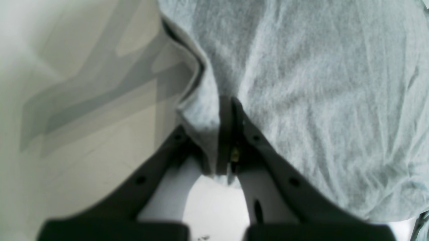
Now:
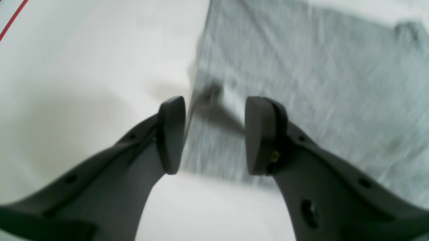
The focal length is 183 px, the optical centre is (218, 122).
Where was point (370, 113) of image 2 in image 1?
[403, 61]
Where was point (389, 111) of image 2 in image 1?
[416, 67]
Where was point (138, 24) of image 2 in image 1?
out of view
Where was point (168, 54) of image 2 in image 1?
out of view
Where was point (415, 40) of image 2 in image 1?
out of view
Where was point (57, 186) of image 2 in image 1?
on the gripper
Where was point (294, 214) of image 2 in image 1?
on the gripper
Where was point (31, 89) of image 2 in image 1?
out of view
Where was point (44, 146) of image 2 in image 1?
out of view
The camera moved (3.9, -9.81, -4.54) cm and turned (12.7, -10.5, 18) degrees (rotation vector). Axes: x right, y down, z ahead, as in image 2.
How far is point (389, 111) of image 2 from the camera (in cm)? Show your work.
Match in image 1: (416, 67)
Lens distortion: too large to triangulate
Depth ≈ 26.3 cm
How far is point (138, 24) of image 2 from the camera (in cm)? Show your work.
Match in image 1: out of view, so can't triangulate
Depth ≈ 24.6 cm
